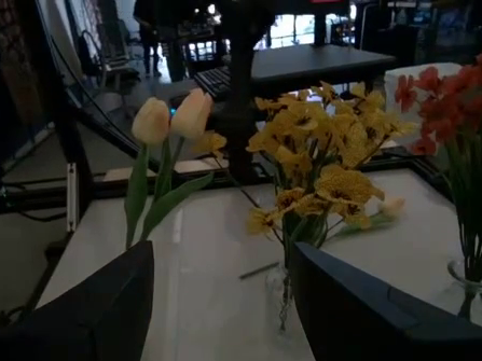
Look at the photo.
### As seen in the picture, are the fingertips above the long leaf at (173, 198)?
No.

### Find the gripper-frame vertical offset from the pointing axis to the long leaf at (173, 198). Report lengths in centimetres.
Down 6.2 centimetres.

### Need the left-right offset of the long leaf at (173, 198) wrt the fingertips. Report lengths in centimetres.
Left 2.8 centimetres.

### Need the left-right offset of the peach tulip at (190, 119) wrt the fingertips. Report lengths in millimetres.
Left 12 millimetres.

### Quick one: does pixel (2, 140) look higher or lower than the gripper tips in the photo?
Higher.

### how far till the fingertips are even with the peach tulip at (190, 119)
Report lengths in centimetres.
About 21.5 centimetres.

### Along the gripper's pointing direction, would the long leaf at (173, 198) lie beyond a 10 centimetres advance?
Yes.

